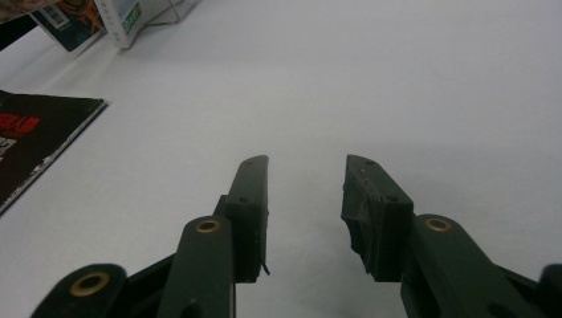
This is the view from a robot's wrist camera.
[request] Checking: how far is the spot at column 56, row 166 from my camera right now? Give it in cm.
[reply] 21.6
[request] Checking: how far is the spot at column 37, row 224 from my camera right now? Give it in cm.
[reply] 18.2
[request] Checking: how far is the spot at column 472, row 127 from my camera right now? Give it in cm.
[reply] 14.5
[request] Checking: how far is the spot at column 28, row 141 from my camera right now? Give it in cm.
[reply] 24.5
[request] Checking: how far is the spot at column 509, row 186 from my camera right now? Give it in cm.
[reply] 12.3
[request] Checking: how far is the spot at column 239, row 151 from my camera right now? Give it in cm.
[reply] 17.6
